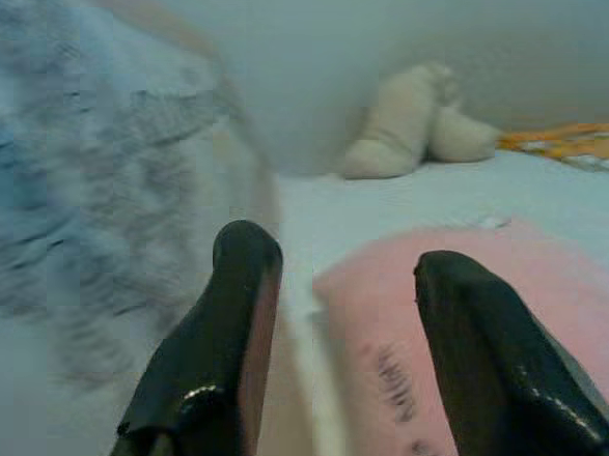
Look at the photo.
Input: Give me the depth of the spot at column 114, row 332. Answer in a sentence.
Output: The spot at column 114, row 332 lies at roughly 8.7 inches from the camera.
Input: In three-dimensional space, how far apart are the spot at column 83, row 297 and the spot at column 471, row 313? Reply in plain English.
Output: Straight-line distance, the spot at column 83, row 297 to the spot at column 471, row 313: 7.5 inches.
Input: How far into the scene is the spot at column 471, row 313, counting from the camera? Answer in a sentence.
Output: The spot at column 471, row 313 is at a depth of 2.8 inches.
Input: depth check: the spot at column 210, row 148 beyond the spot at column 26, row 305? Return a boolean.
Output: True
